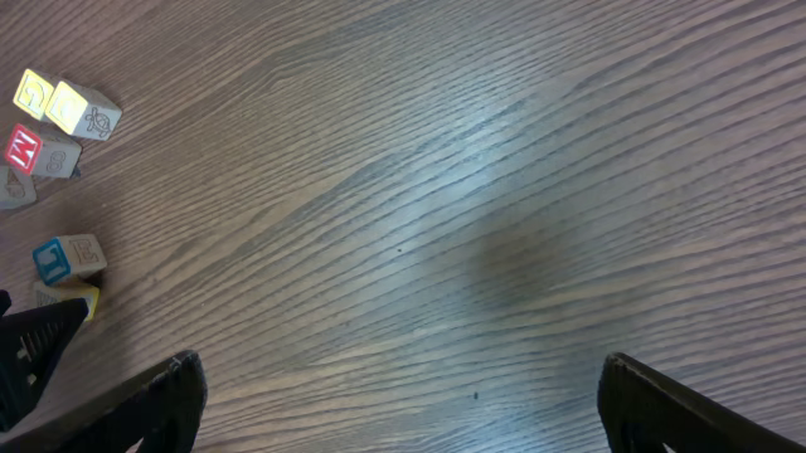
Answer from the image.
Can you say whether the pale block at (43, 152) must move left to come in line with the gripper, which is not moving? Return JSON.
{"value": false}
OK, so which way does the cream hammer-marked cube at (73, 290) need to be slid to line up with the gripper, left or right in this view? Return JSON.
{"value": "right"}
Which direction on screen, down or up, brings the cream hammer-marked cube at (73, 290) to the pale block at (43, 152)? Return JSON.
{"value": "up"}
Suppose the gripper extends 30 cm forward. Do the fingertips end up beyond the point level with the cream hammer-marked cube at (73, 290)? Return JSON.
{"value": true}
